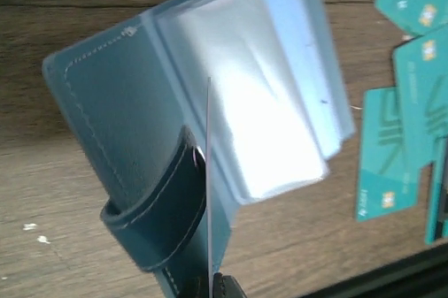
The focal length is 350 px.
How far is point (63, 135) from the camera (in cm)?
14.8
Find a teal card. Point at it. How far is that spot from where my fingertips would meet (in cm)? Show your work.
Where the fingertips would meet: at (211, 296), depth ~ 9.5 cm
Teal card: at (387, 191), depth ~ 23.2 cm
Ahead = object depth - fingertip depth = 23.2 - 9.5 = 13.7 cm
Right of the fingertips ~ 11.9 cm
Down from the fingertips ~ -2.0 cm
Distance = sqrt(ahead**2 + right**2 + down**2) = sqrt(13.7**2 + 11.9**2 + (-2.0)**2) = 18.3 cm
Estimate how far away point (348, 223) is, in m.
0.227
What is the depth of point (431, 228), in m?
0.262
